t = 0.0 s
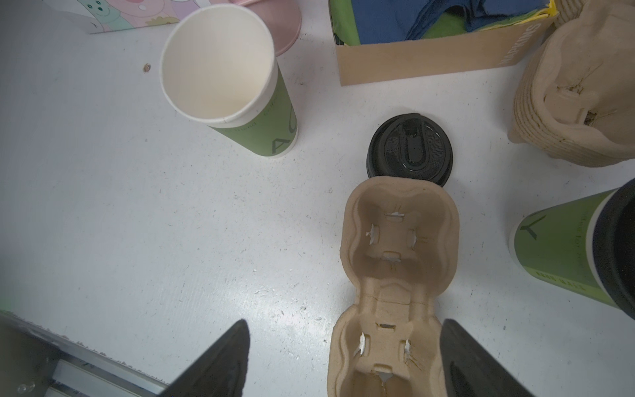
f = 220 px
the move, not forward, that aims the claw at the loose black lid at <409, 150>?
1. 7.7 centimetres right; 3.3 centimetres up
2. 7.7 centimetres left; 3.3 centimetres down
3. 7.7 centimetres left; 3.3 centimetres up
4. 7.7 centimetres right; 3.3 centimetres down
1.
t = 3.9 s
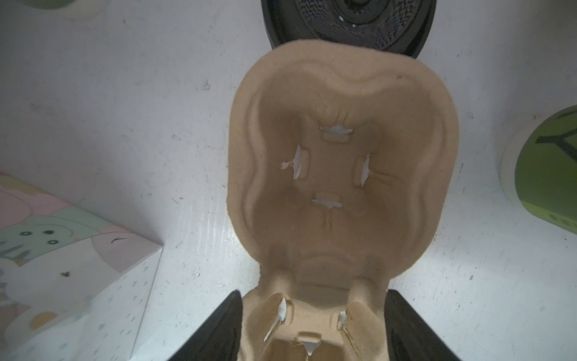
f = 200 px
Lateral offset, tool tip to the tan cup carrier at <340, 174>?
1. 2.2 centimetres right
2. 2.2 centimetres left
1.
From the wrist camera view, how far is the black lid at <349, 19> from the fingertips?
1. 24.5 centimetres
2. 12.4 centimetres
2.
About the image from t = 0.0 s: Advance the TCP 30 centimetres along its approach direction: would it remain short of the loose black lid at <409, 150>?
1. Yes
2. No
2.
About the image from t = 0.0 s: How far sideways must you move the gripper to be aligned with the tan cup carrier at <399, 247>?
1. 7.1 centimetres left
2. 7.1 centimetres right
2.
